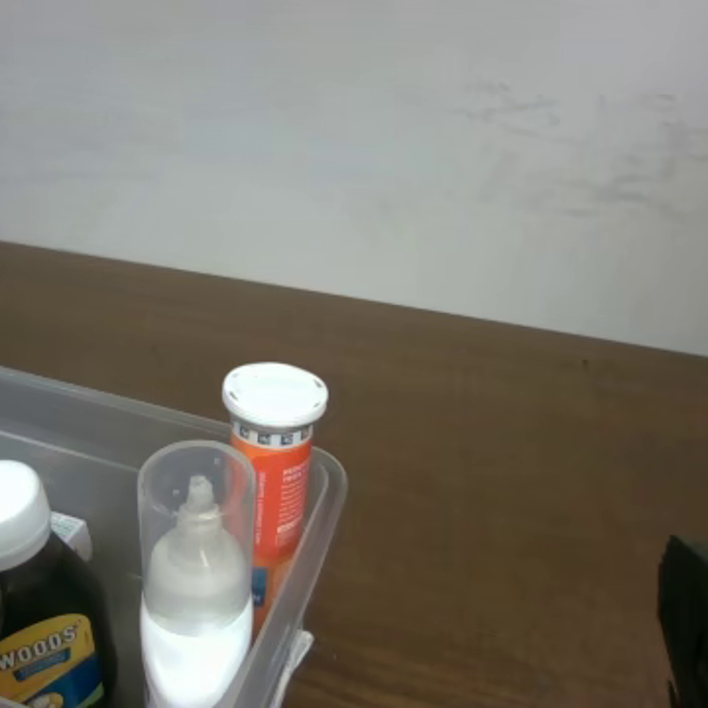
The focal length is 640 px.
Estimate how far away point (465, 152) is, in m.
0.551
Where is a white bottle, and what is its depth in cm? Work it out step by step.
Position in the image: (197, 474)
Endpoints: (144, 575), (250, 575)
Size in the image = 250 - 144 = 106 px
True size ≈ 2.9 cm
Distance = focal length · true size / size in the image = 640 · 2.9 / 106 = 17.5 cm
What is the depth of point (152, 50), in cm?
57.8
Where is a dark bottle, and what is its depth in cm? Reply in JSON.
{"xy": [54, 665], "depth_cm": 21.2}
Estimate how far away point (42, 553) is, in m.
0.200
